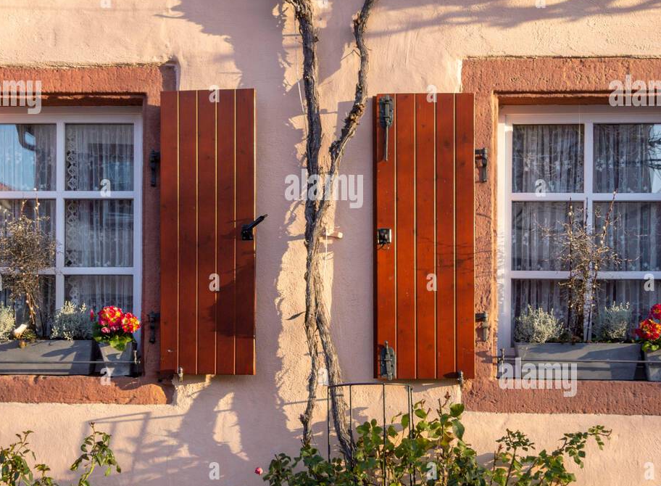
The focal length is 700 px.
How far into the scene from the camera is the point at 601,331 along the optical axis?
3730 mm

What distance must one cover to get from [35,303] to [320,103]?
1.90 meters

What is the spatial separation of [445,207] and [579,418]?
1.28m

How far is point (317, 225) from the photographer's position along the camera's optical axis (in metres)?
3.58

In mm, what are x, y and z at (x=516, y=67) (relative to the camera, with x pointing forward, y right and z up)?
(3656, 975, 918)

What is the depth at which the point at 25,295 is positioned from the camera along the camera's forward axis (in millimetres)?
3834

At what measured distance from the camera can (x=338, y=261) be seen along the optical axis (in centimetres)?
368

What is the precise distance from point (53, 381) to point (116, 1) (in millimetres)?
2059

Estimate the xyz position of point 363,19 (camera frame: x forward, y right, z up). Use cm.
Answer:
(363, 17, 117)

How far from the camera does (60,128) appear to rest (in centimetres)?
390

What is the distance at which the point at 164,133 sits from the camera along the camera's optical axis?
11.9 feet

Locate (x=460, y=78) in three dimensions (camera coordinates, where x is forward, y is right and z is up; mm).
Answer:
(3668, 685, 864)

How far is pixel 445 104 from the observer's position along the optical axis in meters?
3.58

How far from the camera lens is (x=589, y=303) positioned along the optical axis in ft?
12.3

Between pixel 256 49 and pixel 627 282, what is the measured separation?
2.35 m

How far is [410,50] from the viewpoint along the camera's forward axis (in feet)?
12.1

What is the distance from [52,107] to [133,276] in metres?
1.05

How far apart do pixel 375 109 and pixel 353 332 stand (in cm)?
117
